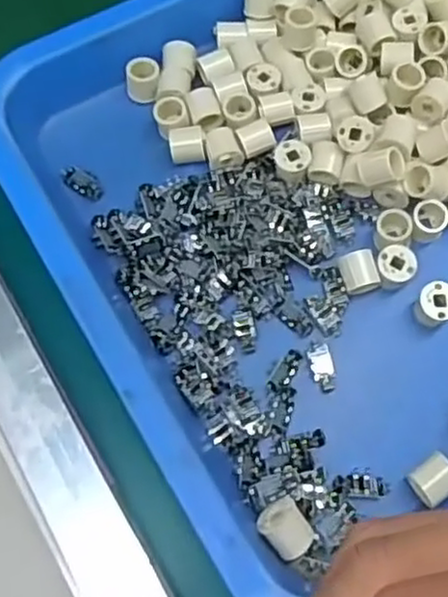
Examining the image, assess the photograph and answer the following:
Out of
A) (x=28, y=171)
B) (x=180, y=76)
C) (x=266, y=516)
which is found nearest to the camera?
(x=266, y=516)

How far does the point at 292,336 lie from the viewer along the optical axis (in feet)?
1.201

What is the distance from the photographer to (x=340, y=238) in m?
0.382

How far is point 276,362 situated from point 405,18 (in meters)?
0.215

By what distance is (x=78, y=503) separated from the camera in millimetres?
329

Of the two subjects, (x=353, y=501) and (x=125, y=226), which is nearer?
(x=353, y=501)

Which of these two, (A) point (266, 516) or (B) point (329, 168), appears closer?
(A) point (266, 516)

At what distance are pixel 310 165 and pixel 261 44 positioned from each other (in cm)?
9.0

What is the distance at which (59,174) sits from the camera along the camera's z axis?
0.400 meters

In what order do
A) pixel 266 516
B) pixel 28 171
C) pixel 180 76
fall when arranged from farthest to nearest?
pixel 180 76
pixel 28 171
pixel 266 516

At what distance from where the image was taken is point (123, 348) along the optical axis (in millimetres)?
340

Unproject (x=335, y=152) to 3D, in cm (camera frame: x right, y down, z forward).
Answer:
(6.2, -8.1, 38.3)

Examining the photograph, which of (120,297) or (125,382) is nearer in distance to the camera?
(125,382)

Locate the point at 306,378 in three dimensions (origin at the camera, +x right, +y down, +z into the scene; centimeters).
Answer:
(4.2, 4.0, 36.0)

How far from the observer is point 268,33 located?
418 millimetres

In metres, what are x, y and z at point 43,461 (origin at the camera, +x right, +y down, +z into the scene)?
(-0.080, 0.073, 0.335)

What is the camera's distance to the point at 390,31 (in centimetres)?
39.2

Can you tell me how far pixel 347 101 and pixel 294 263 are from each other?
10.2cm

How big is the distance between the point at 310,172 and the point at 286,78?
0.065 m

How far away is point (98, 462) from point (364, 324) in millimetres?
148

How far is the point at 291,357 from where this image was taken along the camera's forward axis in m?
0.362

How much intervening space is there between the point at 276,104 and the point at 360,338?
0.141 m

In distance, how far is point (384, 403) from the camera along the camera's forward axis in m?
0.360
